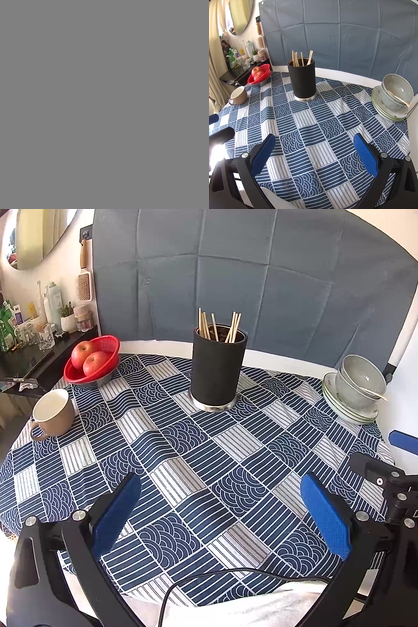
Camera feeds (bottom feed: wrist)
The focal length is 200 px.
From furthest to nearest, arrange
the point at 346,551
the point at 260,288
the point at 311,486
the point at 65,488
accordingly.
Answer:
the point at 260,288
the point at 65,488
the point at 311,486
the point at 346,551

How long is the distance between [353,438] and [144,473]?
49.5 centimetres

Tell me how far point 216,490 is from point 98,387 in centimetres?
39.6

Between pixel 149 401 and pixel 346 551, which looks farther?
pixel 149 401

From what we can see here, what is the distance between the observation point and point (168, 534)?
10.14 inches

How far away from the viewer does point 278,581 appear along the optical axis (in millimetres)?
207

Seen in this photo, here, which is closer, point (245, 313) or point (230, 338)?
point (230, 338)

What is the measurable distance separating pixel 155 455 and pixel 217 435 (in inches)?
5.05

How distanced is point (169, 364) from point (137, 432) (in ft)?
0.844

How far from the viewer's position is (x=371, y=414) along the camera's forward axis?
0.418 meters

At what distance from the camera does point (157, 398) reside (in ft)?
1.513

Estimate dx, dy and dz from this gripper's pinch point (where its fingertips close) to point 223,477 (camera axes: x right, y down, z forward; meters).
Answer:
(0.018, 0.070, 0.204)

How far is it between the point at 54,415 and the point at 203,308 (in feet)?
1.697

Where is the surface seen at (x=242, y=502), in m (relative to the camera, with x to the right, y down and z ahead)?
(0.054, 0.139, 0.304)

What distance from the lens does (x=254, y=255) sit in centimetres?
41.8

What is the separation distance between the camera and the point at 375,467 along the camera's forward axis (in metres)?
0.107

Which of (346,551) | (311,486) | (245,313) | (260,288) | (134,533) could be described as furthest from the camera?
(245,313)

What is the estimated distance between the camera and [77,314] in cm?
53.1

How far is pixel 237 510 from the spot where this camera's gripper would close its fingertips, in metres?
0.204

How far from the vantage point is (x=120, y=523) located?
8.3cm

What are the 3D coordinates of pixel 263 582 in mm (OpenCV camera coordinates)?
(76, 241, 207)

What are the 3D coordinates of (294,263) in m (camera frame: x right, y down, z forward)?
(0.245, -0.457, 0.412)

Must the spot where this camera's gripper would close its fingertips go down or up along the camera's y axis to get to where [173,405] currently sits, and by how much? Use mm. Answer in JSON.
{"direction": "up", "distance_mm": 64}

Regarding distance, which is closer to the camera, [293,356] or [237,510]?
[237,510]

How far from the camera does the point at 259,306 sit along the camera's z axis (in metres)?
0.536

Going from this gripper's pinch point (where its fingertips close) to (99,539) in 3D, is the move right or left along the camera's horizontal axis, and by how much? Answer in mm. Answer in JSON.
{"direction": "left", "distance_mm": 54}

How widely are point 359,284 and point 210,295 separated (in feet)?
1.671
